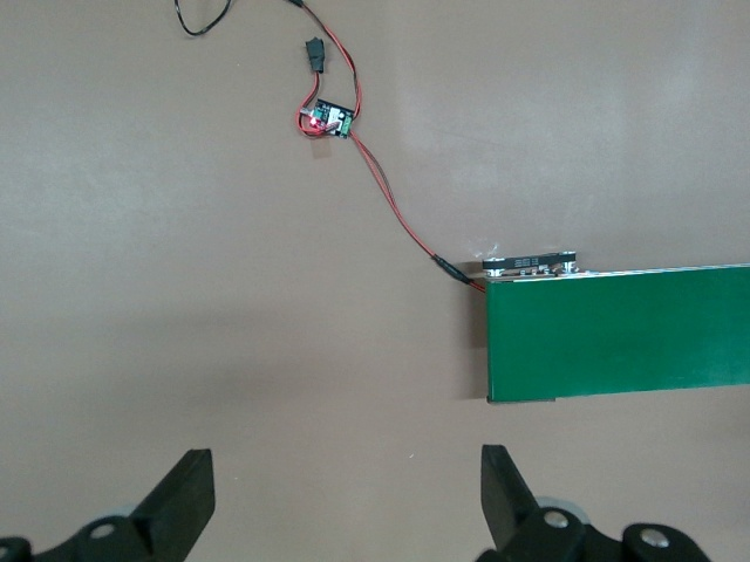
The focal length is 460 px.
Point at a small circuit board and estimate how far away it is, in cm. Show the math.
Location: (329, 116)
Opposite edges: (312, 112), (349, 125)
Span in pixels = √((349 - 312)² + (125 - 112)²) = 39 px
Physical span ≈ 5.0 cm
Distance = focal length · physical span / span in pixels = 460 · 5.0 / 39 = 59.0 cm
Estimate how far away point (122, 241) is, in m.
0.591
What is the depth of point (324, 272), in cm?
60.1
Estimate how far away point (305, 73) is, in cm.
56.5
